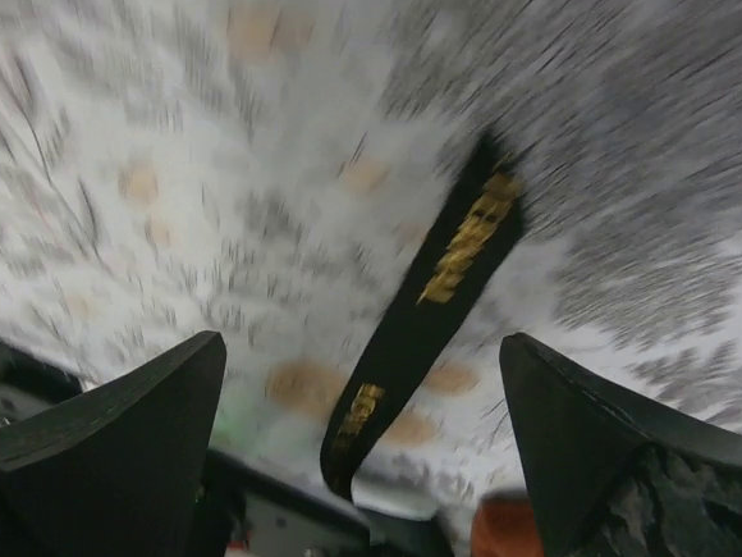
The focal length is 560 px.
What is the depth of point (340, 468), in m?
0.258
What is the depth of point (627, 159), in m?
0.145
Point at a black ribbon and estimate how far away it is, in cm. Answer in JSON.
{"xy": [477, 228], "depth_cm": 16.3}
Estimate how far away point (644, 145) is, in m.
0.142
